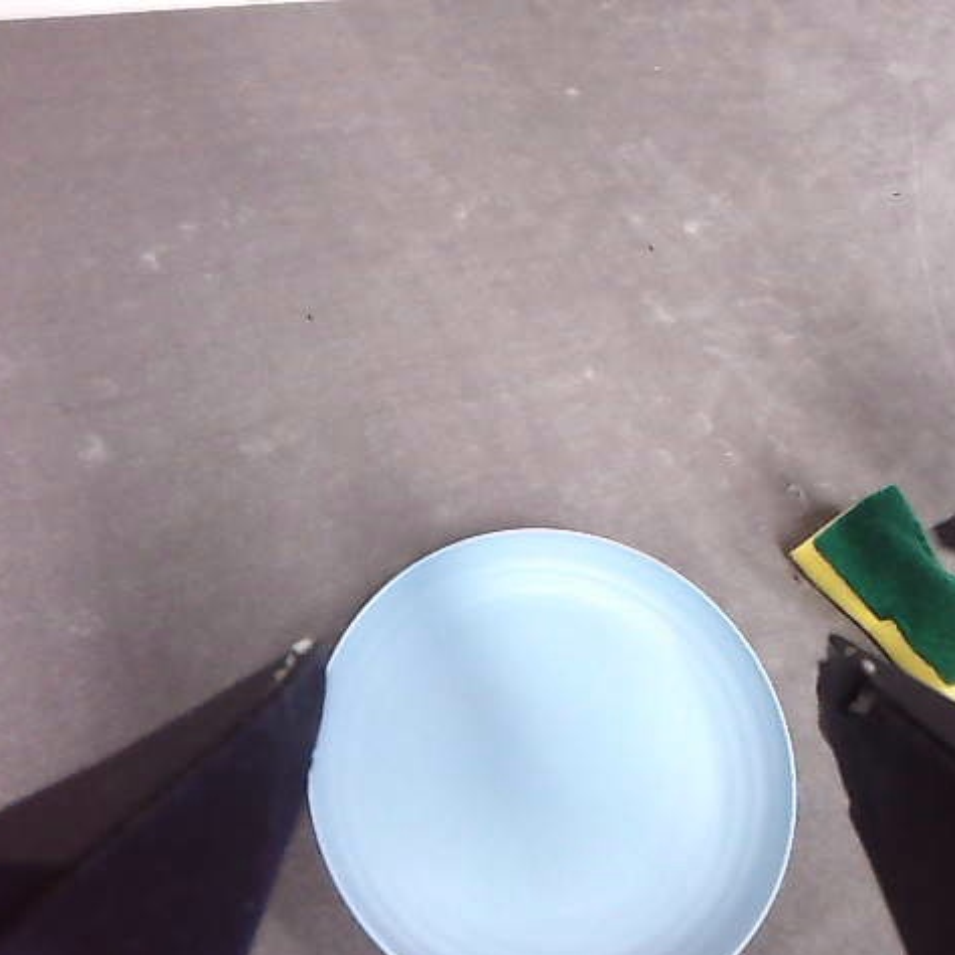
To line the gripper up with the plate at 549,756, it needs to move 1.1 cm left.
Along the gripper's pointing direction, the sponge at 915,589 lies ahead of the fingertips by 29.6 cm.
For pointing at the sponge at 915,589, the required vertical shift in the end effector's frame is down.
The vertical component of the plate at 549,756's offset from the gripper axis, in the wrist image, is 17.6 cm down.
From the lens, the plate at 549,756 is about 39.5 cm away.
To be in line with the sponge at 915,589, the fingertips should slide 17.1 cm right.
